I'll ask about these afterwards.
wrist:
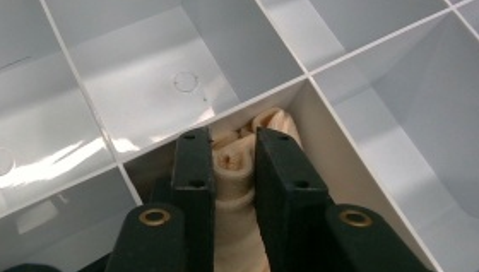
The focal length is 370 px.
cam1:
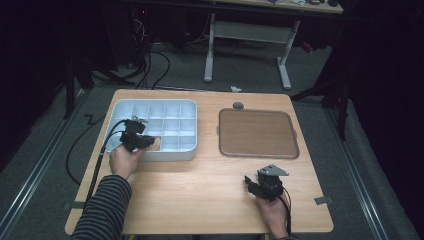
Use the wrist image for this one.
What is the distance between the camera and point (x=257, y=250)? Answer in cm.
The range from the camera to point (x=257, y=250) is 10.0 centimetres.
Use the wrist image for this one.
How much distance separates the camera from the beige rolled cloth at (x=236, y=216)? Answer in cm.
The distance between the lens and the beige rolled cloth at (x=236, y=216) is 9.3 centimetres.
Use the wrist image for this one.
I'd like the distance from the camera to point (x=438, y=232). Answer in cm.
The distance between the lens and point (x=438, y=232) is 16.2 centimetres.
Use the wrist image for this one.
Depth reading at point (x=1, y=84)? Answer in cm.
The range from the camera to point (x=1, y=84) is 15.0 centimetres.
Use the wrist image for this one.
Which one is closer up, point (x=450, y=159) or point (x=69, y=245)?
Comparing how far point (x=450, y=159) and point (x=69, y=245) are from the camera, the nearer is point (x=69, y=245).
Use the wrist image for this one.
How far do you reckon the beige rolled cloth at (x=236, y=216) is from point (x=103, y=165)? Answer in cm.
The direct distance between the beige rolled cloth at (x=236, y=216) and point (x=103, y=165) works out to 7.7 centimetres.
